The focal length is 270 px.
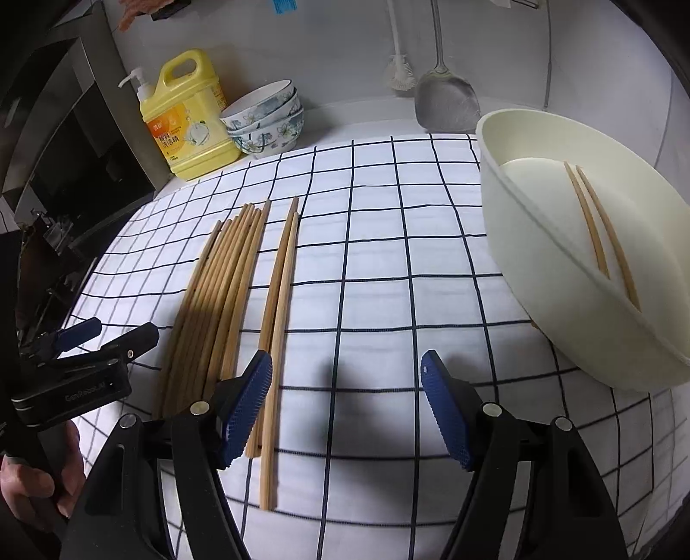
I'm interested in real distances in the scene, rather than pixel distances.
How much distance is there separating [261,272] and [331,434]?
0.450 feet

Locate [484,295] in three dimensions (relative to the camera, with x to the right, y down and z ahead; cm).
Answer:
(9.2, 0.1, 16.2)

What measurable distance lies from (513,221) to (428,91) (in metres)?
0.268

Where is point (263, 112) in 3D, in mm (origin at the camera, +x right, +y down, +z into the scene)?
(-105, -230, 266)

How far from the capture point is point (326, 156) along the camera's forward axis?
0.284m

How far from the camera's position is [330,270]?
19.6cm

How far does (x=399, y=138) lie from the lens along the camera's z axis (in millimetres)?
273

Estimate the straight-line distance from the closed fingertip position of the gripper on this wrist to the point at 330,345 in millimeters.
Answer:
34

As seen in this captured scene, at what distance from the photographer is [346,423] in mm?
133

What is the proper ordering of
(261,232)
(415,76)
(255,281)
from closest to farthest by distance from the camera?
(255,281)
(261,232)
(415,76)

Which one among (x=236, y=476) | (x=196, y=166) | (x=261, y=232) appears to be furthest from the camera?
(x=196, y=166)

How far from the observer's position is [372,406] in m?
0.136

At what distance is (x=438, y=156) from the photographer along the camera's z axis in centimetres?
25.6

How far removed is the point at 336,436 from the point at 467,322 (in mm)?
103

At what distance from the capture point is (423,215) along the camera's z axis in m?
0.213

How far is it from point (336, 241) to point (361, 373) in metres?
0.111

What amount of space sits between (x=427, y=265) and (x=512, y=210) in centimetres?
7.9

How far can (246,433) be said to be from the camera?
0.259 ft

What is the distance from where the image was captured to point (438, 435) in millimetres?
119

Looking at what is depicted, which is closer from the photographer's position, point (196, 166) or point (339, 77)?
point (339, 77)

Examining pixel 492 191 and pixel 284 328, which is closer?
pixel 492 191

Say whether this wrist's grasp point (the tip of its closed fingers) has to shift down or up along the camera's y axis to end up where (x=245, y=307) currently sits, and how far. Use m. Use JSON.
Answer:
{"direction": "up", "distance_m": 0.026}

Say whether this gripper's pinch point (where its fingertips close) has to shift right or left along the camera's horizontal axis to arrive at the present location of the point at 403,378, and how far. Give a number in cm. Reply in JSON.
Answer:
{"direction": "right", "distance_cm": 3.1}

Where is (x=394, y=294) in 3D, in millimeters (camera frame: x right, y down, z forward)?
(32, 0, 175)

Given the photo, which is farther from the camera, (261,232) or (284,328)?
(261,232)

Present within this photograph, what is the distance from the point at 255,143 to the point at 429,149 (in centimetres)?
22.5

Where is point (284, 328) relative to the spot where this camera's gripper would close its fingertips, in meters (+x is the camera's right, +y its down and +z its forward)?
(-0.043, -0.013, 0.046)
